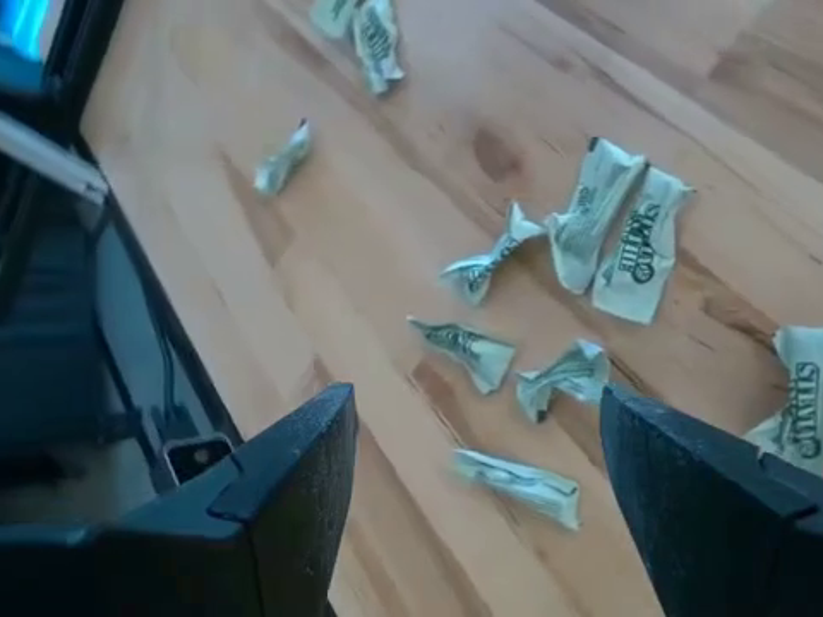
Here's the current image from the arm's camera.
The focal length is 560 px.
### How broad is the green-and-white packet at pixel [631, 280]? Reply in plain English.
The width across the green-and-white packet at pixel [631, 280] works out to 2.1 cm.

### How big is the green-and-white packet at pixel [631, 280] along its longest side? Reply in plain English.
The longest visible dimension of the green-and-white packet at pixel [631, 280] is 5.7 cm.

